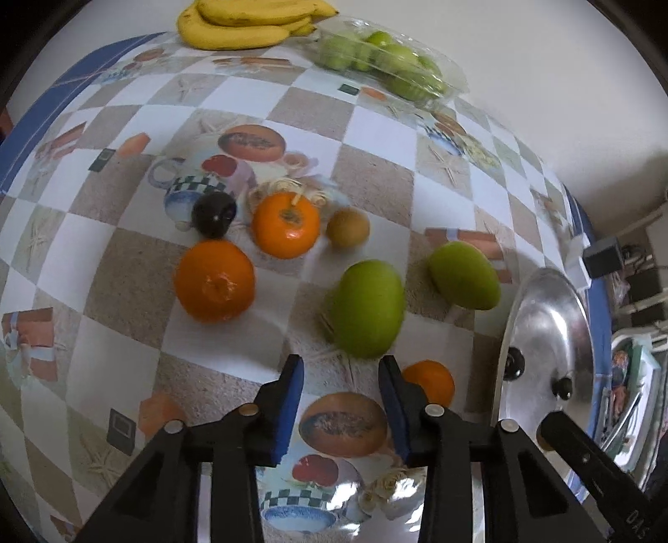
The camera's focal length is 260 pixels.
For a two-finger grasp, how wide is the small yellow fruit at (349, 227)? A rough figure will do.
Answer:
3 centimetres.
